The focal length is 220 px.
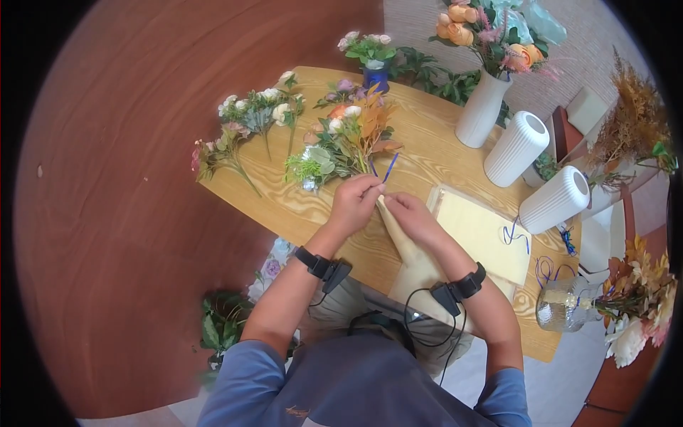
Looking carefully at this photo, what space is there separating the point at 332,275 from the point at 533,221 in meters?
0.49

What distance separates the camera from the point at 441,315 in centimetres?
38.8

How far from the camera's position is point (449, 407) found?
8.39 inches

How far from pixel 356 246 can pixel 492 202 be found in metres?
0.35

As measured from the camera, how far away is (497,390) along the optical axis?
0.588 feet

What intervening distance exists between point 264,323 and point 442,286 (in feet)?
0.99

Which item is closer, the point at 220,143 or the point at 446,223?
the point at 446,223

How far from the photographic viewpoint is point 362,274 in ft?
1.44

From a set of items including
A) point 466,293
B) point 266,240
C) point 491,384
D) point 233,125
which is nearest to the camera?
point 491,384

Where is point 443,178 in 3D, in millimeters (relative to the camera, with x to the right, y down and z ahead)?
(226, -109, 486)

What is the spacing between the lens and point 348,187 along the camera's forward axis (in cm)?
35.9

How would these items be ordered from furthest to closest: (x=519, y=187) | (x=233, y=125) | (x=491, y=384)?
(x=233, y=125), (x=519, y=187), (x=491, y=384)

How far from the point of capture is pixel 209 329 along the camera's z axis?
0.76 meters

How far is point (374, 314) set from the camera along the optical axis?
25.74 inches

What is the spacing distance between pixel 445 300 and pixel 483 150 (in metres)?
0.43

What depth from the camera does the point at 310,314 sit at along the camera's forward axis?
1.836ft

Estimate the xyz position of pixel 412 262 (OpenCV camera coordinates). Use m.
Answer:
(0.116, 0.072, 0.389)

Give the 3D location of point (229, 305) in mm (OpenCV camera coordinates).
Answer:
(-645, 440, 983)

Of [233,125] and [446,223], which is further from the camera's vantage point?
[233,125]

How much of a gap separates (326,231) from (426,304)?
24.6cm

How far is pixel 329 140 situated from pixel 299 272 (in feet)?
0.82

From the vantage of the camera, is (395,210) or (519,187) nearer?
(395,210)

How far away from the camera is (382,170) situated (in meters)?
0.50
